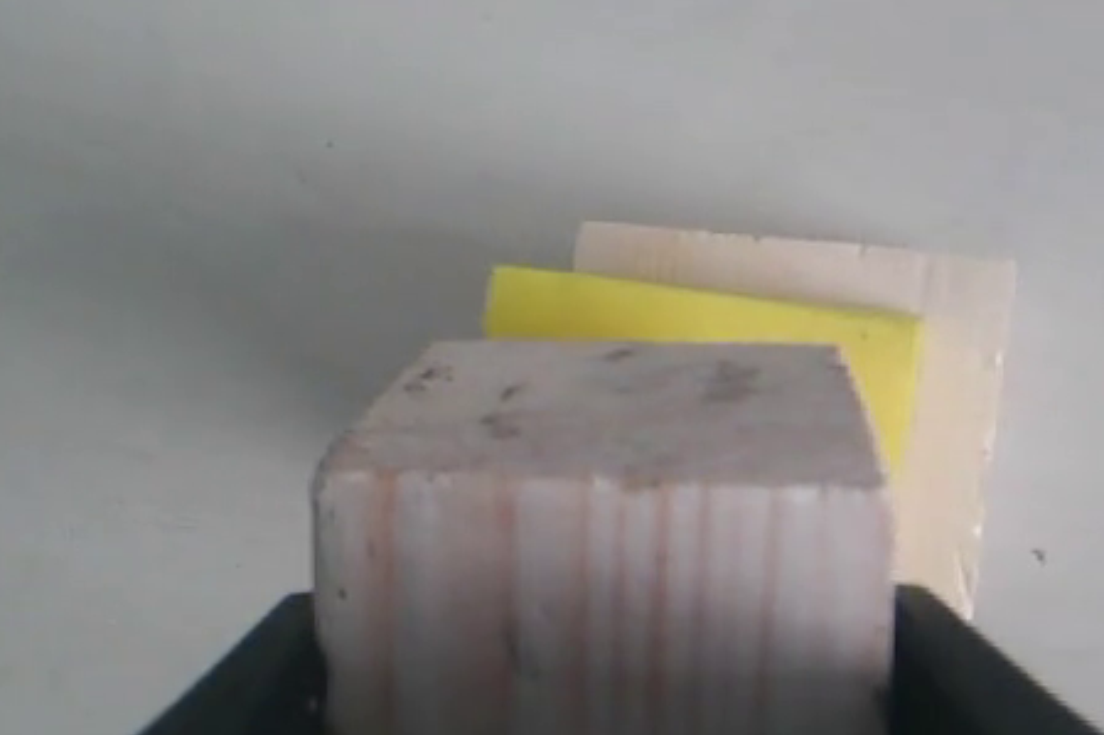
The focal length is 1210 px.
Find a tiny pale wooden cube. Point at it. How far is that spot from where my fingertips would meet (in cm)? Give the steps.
Where the fingertips would meet: pixel (606, 684), depth ≈ 12.0 cm
Tiny pale wooden cube: pixel (603, 561), depth ≈ 9.3 cm
Ahead = object depth − fingertip depth = 9.3 − 12.0 = -2.7 cm
Right of the fingertips ≈ -0.1 cm
Down from the fingertips ≈ -1.7 cm
Straight-line distance = √(ahead² + right² + down²) = √((-2.7)² + (-0.1)² + (-1.7)²) = 3.2 cm
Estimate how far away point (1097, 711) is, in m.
0.284
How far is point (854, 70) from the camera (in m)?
0.296
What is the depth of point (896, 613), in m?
0.105
